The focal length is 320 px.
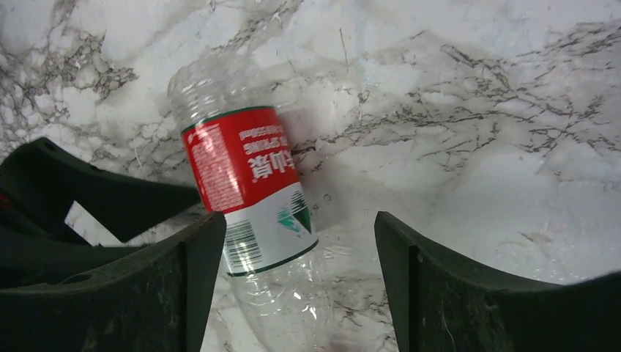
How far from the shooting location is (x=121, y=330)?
6.7cm

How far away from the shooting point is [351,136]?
0.21 m

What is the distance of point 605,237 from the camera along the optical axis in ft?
0.52

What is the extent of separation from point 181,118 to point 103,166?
0.431ft

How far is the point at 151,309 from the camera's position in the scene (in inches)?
3.12

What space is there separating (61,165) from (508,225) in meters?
0.29

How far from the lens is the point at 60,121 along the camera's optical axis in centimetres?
35.2

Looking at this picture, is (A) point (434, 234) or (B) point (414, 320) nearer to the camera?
(B) point (414, 320)

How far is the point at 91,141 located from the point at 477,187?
0.36 metres

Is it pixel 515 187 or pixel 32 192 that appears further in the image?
pixel 32 192

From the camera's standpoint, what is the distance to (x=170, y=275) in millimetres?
90

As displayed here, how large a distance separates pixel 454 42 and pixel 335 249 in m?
0.15

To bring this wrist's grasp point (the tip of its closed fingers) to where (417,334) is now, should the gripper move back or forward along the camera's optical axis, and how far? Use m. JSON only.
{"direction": "back", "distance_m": 0.055}

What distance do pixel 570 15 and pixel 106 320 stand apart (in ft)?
0.69

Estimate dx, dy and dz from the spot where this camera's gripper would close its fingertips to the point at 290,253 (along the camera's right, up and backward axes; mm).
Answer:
(-6, -25, -33)

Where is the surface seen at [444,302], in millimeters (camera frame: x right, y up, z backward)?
(31, -29, -74)

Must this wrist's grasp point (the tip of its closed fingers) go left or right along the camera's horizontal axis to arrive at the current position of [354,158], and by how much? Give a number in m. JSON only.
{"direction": "right", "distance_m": 0.034}

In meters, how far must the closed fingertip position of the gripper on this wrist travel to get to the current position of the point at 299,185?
0.05

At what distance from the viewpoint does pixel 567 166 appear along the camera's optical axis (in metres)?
0.16

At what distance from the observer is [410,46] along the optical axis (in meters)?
0.18

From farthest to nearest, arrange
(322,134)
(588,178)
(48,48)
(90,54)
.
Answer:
(48,48) > (90,54) > (322,134) > (588,178)

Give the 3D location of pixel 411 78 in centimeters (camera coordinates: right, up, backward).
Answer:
(5.8, 5.8, -18.4)

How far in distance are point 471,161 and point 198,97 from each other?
20.7 cm

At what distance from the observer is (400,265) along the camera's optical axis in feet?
0.36

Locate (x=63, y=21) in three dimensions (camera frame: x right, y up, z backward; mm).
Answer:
(-253, 158, -318)

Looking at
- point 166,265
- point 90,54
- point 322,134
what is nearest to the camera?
point 166,265
